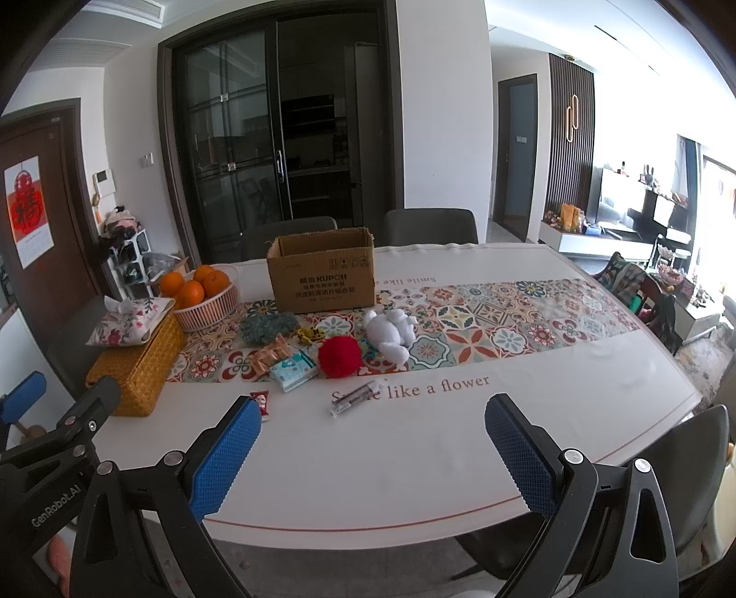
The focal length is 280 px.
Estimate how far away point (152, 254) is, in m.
1.535
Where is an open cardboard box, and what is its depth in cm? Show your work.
Pixel: (323, 270)
Opposite edges: (269, 276), (374, 266)
Span in pixels = √((374 - 269)² + (276 - 266)²) = 105 px
Actual span ≈ 23.2 cm
Distance = focal length · actual span / span in pixels = 280 · 23.2 / 105 = 61.9 cm
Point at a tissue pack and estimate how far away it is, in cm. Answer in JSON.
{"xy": [295, 369], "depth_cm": 47.4}
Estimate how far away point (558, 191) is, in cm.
234.2
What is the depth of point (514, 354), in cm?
51.3
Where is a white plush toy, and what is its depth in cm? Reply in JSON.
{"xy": [390, 332], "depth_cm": 51.4}
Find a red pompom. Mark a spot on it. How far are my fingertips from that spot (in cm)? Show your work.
Where the fingertips would meet: pixel (374, 394), depth ≈ 12.9 cm
Red pompom: pixel (339, 355), depth ≈ 47.3 cm
Forward = object depth - fingertip depth = 47.3 - 12.9 = 34.4 cm
Right of the fingertips ≈ -5.6 cm
Down from the fingertips ≈ 2.9 cm
Straight-line distance = √(forward² + right² + down²) = √(34.4² + (-5.6)² + 2.9²) = 35.0 cm
